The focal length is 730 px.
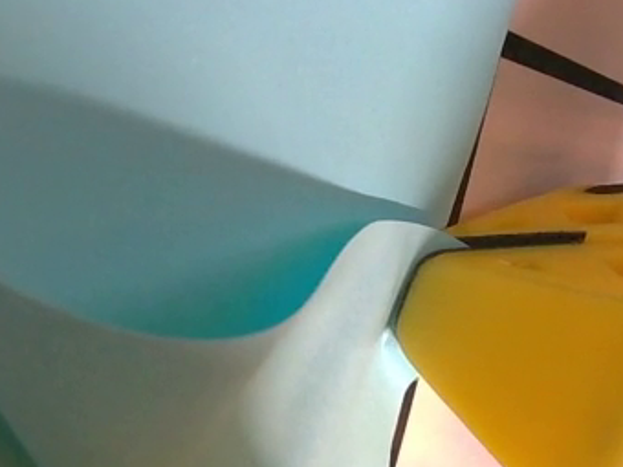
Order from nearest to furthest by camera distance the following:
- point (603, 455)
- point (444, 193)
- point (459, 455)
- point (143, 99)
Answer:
point (143, 99) < point (603, 455) < point (444, 193) < point (459, 455)

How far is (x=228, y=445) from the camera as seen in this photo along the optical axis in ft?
0.274

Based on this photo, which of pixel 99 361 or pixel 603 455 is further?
pixel 603 455

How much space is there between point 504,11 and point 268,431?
0.070m

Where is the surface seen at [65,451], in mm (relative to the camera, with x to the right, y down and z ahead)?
(-23, 20, 64)

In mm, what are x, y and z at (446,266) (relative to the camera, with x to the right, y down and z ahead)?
(18, 5, 101)

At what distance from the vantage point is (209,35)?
0.066 meters

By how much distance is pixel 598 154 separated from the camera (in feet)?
0.554

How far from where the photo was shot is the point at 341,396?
101 millimetres

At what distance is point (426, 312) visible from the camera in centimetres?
10.3

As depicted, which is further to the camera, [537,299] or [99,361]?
[537,299]

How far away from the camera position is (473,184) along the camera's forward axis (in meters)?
0.120

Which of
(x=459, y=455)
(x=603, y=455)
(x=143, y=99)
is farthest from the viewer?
(x=459, y=455)

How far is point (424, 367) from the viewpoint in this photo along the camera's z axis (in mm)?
103

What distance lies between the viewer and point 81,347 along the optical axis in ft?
0.206

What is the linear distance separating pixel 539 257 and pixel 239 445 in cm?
4.8

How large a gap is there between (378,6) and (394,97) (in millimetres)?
12

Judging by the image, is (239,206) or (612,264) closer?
(239,206)

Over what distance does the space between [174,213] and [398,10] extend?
0.129 feet

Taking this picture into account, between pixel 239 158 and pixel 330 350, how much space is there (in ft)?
0.110

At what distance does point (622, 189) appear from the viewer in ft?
0.426

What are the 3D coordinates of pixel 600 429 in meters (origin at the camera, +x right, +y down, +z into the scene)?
(0.034, 0.023, 0.087)
